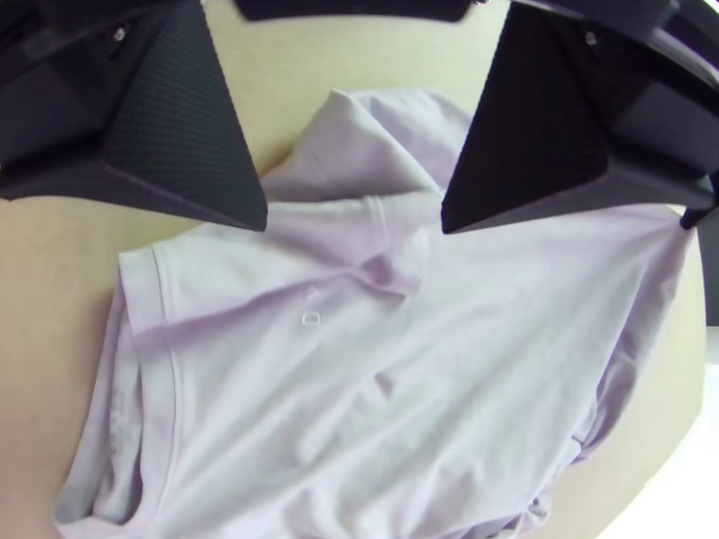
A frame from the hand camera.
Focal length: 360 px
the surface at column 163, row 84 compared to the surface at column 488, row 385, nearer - the surface at column 163, row 84
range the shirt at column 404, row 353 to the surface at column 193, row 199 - 7.5 in
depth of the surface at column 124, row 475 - 6.4 in
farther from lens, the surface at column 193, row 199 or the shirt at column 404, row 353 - the shirt at column 404, row 353
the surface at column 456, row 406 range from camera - 9.6 in
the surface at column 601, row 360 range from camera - 10.3 in
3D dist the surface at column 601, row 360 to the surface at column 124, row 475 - 15.2 in
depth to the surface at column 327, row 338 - 8.6 in
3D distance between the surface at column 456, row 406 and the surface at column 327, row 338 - 4.3 in
